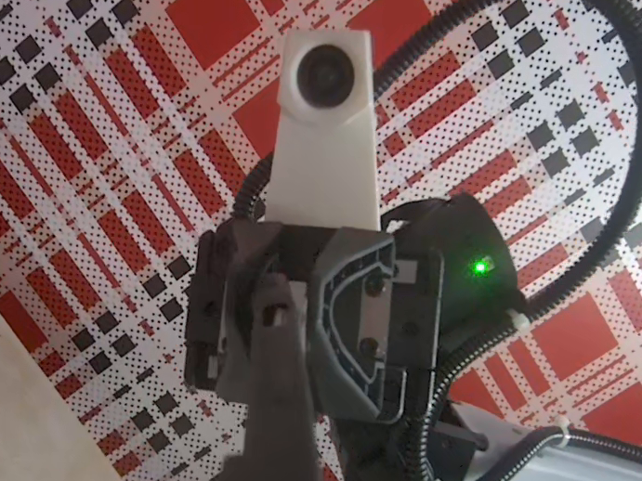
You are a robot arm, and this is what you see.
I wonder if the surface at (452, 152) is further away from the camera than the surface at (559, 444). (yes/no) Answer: Yes.
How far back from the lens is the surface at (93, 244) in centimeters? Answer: 65.5 centimeters.
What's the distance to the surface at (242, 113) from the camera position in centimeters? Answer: 65.3 centimeters.
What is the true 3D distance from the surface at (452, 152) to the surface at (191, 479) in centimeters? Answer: 44.4 centimeters.
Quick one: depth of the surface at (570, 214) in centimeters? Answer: 69.6 centimeters.
